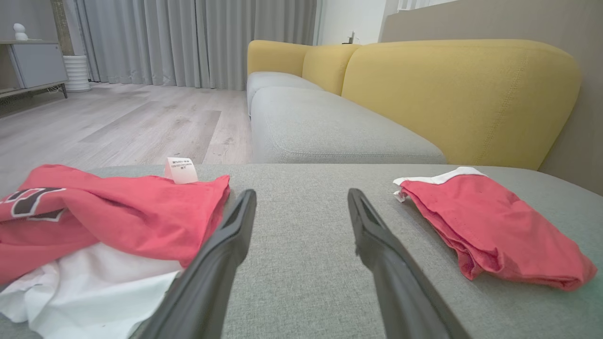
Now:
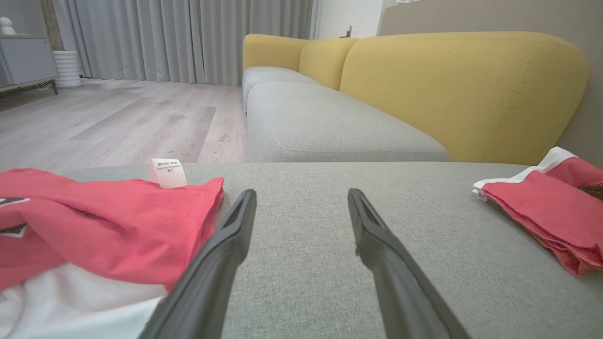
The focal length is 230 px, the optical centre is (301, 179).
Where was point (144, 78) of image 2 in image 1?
[151, 82]
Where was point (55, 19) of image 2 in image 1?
[65, 24]
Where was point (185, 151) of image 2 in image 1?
[191, 153]
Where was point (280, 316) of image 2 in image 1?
[278, 290]
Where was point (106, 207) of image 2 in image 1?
[130, 197]
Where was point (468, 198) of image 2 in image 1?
hidden
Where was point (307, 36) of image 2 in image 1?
[310, 43]
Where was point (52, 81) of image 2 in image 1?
[62, 85]
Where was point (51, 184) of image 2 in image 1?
[79, 178]
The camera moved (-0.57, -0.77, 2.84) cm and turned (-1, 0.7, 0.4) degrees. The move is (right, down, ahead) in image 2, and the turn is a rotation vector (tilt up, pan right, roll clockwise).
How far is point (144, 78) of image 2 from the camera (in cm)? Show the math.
Match in image 1: (151, 82)
Lens distortion: small
Without the rotation = (151, 82) rotated by (1, -0.7, -0.4) degrees = (145, 77)
Shift in x = 145 - 144 = 1 px, too small to triangulate
Depth by eye ≈ 299.6 cm
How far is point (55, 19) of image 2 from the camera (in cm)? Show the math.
Match in image 1: (65, 24)
Lens distortion: too large to triangulate
Depth by eye ≈ 203.4 cm
